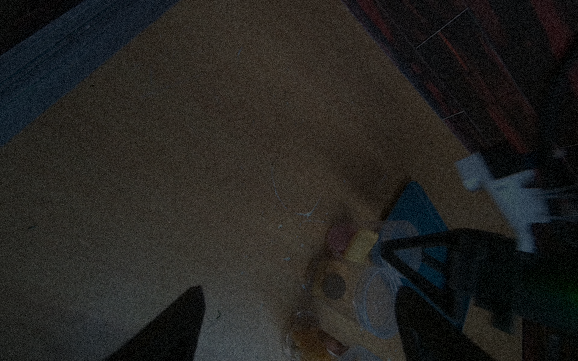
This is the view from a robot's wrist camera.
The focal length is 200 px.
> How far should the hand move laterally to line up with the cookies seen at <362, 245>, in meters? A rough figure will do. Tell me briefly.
Roughly 0.09 m right for the cookies seen at <362, 245>.
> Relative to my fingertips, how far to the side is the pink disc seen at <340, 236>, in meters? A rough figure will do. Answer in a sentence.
That's 0.07 m right.
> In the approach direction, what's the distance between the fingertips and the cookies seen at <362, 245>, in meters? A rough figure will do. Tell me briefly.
About 0.15 m.
